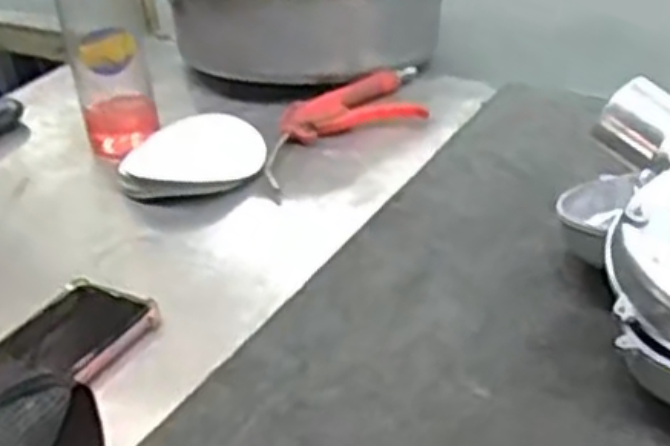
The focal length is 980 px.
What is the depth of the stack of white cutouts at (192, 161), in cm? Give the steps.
Edge pixels: (116, 170), (266, 144)
Physical size ≈ 13.0 cm
Apparent size = √((266 − 116)² + (170 − 144)²) = 152 px
Distance = focal length × physical size ÷ apparent size = 980 × 13.0 ÷ 152 = 83.8 cm
